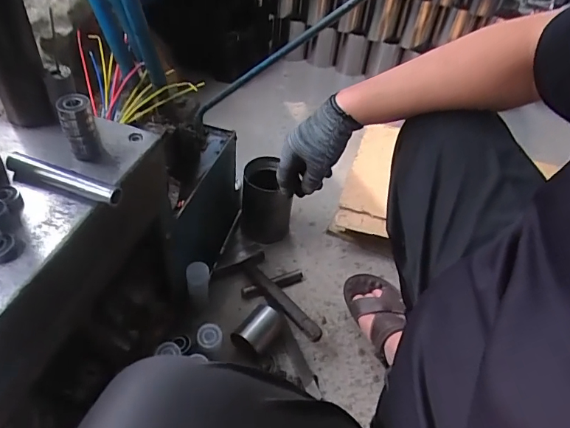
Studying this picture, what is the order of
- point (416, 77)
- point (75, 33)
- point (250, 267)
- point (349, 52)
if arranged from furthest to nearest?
point (349, 52) → point (250, 267) → point (75, 33) → point (416, 77)

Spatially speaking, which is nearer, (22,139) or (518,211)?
(518,211)

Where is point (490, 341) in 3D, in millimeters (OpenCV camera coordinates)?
(131, 81, 292)

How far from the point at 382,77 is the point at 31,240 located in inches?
17.68

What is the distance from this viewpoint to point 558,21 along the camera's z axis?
45.4 cm

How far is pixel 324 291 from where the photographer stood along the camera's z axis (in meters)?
0.99

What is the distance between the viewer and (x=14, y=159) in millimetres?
515

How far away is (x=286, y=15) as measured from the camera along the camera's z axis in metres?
1.61

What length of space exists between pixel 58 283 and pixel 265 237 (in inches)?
24.57

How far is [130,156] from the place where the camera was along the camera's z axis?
1.882ft

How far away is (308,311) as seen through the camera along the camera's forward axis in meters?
0.94

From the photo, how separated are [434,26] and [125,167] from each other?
125.4cm

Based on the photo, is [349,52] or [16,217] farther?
[349,52]

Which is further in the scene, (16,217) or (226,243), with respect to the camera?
(226,243)

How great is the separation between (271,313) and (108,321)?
0.30 metres

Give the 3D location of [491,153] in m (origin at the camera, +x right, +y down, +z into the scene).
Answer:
(0.245, -0.072, 0.536)

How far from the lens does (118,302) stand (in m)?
0.80

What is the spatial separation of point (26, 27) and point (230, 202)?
0.58 m

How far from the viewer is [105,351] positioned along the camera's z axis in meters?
0.75

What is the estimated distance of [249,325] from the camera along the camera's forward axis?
2.729 feet

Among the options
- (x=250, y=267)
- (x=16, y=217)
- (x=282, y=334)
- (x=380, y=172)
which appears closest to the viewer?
(x=16, y=217)

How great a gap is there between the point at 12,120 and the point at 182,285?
42.1 cm

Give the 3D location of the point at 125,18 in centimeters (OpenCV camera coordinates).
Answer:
(-24.6, -30.1, 66.5)
